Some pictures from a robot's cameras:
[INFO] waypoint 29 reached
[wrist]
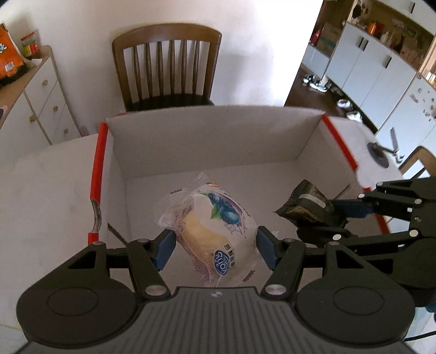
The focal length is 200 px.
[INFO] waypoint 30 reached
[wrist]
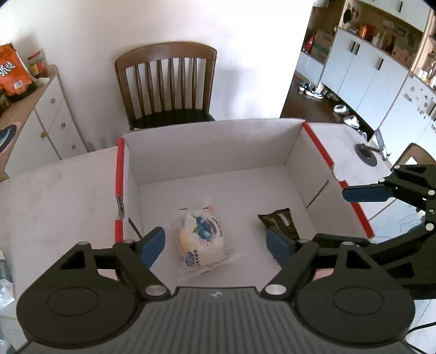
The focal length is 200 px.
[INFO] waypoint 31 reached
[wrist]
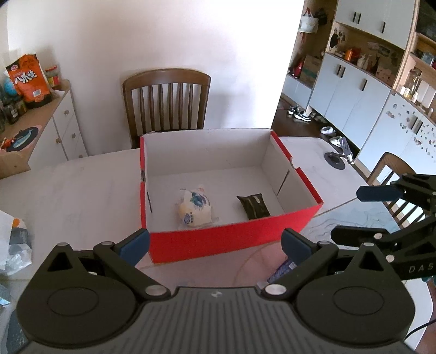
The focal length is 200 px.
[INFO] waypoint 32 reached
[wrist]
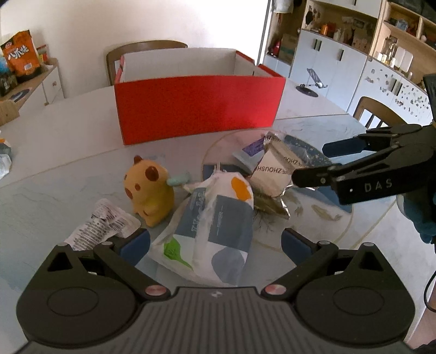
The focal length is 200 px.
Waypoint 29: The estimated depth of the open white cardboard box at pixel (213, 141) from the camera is 24.8 cm.
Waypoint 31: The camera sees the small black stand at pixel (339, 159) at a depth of 58.6 cm.
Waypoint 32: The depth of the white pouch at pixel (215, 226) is 16.9 cm.
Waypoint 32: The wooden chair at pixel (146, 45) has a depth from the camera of 87.6 cm.
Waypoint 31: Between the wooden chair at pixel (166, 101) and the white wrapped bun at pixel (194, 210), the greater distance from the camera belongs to the wooden chair.
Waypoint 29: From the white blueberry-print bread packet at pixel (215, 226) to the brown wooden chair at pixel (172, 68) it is 89.1 cm.
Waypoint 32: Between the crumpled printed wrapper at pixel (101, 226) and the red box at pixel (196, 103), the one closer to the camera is the crumpled printed wrapper.
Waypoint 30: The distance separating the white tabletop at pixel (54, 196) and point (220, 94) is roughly 99.9 cm.
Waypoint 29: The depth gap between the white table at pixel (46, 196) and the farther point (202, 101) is 68.3 cm.
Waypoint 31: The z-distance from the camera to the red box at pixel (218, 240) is 28.0 cm.
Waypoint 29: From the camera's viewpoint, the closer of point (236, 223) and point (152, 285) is point (152, 285).
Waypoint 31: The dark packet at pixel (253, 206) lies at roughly 37.4 cm from the camera.
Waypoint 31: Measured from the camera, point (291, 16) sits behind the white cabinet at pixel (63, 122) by 15.9 cm.
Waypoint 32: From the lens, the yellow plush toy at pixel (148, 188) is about 17.4 cm away.
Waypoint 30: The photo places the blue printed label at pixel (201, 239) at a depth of 23.3 cm.
